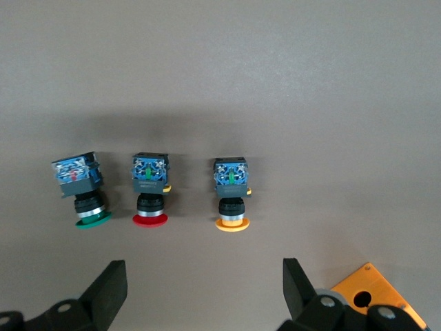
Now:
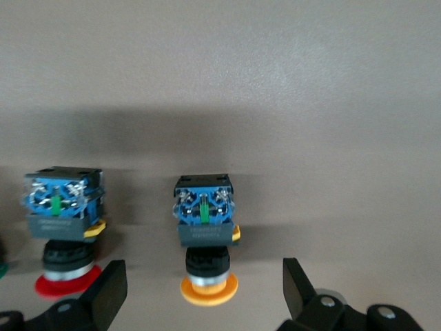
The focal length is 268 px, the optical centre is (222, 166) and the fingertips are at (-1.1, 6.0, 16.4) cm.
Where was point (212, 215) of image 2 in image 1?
[236, 179]
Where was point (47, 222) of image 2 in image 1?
[143, 183]
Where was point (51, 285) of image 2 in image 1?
[142, 219]
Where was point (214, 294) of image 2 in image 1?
[235, 226]
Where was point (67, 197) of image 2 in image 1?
[155, 169]
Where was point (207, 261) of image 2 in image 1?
[232, 206]
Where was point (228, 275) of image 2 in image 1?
[243, 216]
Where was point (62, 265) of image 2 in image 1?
[149, 208]
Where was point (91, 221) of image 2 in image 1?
[165, 184]
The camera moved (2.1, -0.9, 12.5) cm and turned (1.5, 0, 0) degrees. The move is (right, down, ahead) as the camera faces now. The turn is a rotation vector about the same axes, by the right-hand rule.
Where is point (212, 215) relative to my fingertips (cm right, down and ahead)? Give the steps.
Same point in image 1: (236, 179)
Lens distortion: small
Without the rotation = (236, 179) rotated by (-1.5, 0, 0) degrees = (236, 186)
Disparity in y = 186 - 215 = -29 px
Pixels from centre = 186 - 166 = 20 px
Depth = (focal length × move down - pixels from centre × move ahead) / disparity = (268 × (-0.9) - 20 × 12.5) / (-29) = (-241.2 - 250) / (-29) = -491.2 / (-29) = 16.9 cm
Right of the camera = (x - centre x) × depth / focal length = (212 - 222) × 16.9 / 268 = -0.6 cm
Down from the camera = (y - centre y) × depth / focal length = (215 - 166) × 16.9 / 268 = 3.1 cm
From the fingertips = (right, down, depth) - fingertips = (-0.6, 3.1, 16.9) - (-1.1, 6.0, 16.4) = (0.5, -2.9, 0.5) cm
Between the fingers? no
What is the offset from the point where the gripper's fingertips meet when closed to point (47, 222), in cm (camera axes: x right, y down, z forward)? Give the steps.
Same point in image 1: (143, 183)
Lens distortion: small
Without the rotation = (143, 183) rotated by (-1.5, 0, 0) degrees = (143, 190)
Disparity in x = 143 - 47 = 96 px
Pixels from centre = 143 - 222 = -79 px
Depth = (focal length × move right - pixels from centre × move ahead) / disparity = (268 × 2.1 - (-79) × 12.5) / 96 = (562.8 - (-987.5)) / 96 = 1550.3 / 96 = 16.1 cm
Right of the camera = (x - centre x) × depth / focal length = (47 - 222) × 16.1 / 268 = -10.5 cm
Down from the camera = (y - centre y) × depth / focal length = (222 - 166) × 16.1 / 268 = 3.4 cm
From the fingertips = (right, down, depth) - fingertips = (-10.5, 3.4, 16.1) - (-1.1, 6.0, 16.4) = (-9.4, -2.6, -0.3) cm
Between the fingers? no
